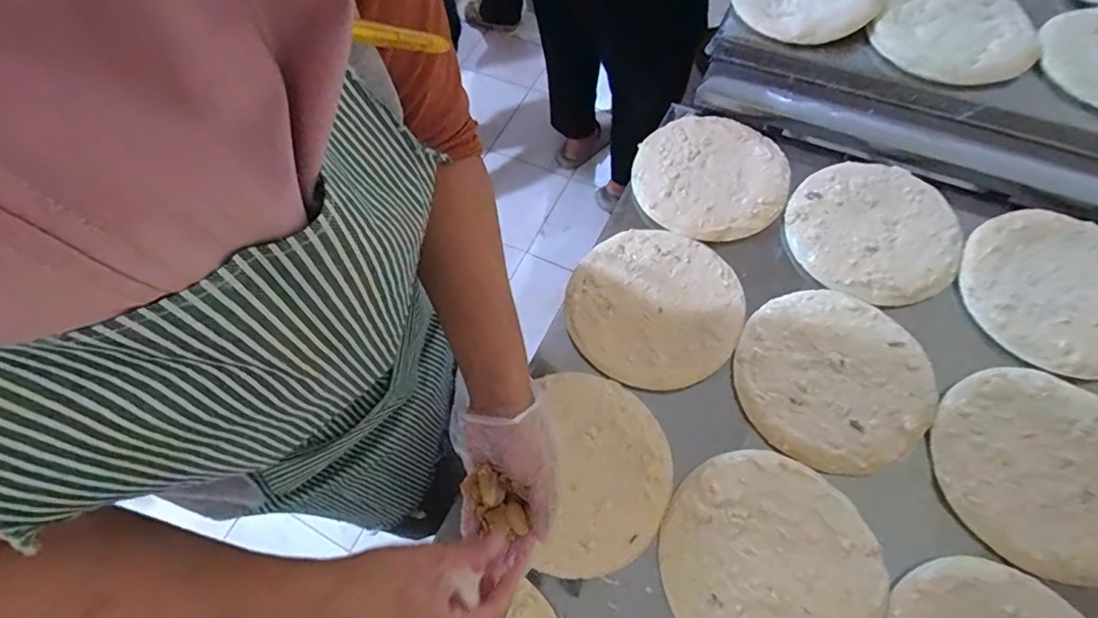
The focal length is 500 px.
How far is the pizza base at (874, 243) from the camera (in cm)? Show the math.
Opposite edges: (784, 234), (963, 234)
Real size ~ 22.3 cm
Apparent size = 963 - 784 = 179 px
Depth = focal length * real size / apparent size = 500 * 22.3 / 179 = 62.3 cm
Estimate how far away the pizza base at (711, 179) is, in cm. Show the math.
Opposite edges: (630, 181), (790, 181)
Real size ~ 21.6 cm
Apparent size = 790 - 630 = 160 px
Depth = focal length * real size / apparent size = 500 * 21.6 / 160 = 67.5 cm
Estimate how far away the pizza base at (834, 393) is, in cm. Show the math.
Opposite edges: (732, 381), (936, 381)
Real size ~ 22.5 cm
Apparent size = 936 - 732 = 204 px
Depth = focal length * real size / apparent size = 500 * 22.5 / 204 = 55.1 cm
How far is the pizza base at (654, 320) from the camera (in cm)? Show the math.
Opposite edges: (563, 309), (746, 309)
Real size ~ 22.1 cm
Apparent size = 746 - 563 = 183 px
Depth = focal length * real size / apparent size = 500 * 22.1 / 183 = 60.4 cm
